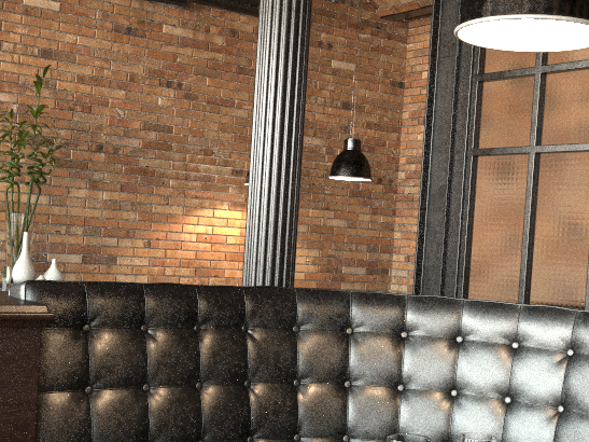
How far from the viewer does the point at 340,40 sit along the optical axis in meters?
8.83

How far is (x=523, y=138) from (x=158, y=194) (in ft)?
14.9

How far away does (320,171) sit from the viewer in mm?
8736

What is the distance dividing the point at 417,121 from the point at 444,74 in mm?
5057

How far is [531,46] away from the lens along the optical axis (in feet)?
6.47

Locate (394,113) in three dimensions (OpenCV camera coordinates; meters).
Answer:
(0.96, -1.02, 9.24)

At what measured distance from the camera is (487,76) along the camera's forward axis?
387cm

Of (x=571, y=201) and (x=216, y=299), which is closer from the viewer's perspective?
(x=216, y=299)

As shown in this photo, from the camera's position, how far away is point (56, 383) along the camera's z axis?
8.54 feet

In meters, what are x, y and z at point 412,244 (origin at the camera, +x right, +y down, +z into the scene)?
(1.12, 0.22, 9.04)

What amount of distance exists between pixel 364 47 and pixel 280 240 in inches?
224

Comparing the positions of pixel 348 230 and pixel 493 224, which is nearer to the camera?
pixel 493 224

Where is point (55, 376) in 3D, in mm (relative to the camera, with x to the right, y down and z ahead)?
(-654, 426, 2602)

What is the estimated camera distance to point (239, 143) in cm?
823

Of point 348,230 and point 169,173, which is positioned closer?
point 169,173

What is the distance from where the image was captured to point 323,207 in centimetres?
876

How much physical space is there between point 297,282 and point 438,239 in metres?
4.63

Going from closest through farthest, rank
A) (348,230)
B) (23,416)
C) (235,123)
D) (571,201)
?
(23,416) < (571,201) < (235,123) < (348,230)

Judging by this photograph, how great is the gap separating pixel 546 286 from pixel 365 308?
2.77 ft

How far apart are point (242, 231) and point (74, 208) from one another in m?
1.54

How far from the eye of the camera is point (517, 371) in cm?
296

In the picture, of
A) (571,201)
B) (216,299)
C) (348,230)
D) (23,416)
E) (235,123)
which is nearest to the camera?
(23,416)

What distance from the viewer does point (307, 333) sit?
3083mm
